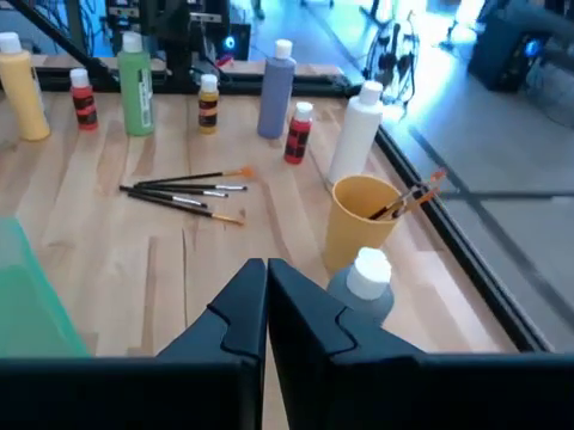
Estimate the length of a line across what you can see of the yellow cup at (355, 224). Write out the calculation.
Real size ≈ 7.0 cm
Opposite edges: (327, 221), (391, 229)
Size in the image = √((391 − 327)² + (229 − 221)²) = 64 px
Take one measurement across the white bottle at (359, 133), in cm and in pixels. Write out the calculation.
Real size ≈ 4.7 cm
Opposite edges: (342, 129), (374, 138)
Size in the image = √((374 − 342)² + (138 − 129)²) = 33 px
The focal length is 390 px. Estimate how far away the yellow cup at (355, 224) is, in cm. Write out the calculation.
Depth = focal length × real size / size in the image = 390 × 7.0 / 64 = 42.7 cm
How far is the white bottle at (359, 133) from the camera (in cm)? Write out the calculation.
Depth = focal length × real size / size in the image = 390 × 4.7 / 33 = 55.5 cm
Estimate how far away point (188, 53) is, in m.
0.769
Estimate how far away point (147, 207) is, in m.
0.544
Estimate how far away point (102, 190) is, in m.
0.563
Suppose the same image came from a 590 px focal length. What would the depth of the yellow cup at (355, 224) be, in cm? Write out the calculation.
Depth = focal length × real size / size in the image = 590 × 7.0 / 64 = 64.5 cm
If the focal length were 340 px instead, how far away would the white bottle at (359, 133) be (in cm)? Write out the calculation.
Depth = focal length × real size / size in the image = 340 × 4.7 / 33 = 48.4 cm
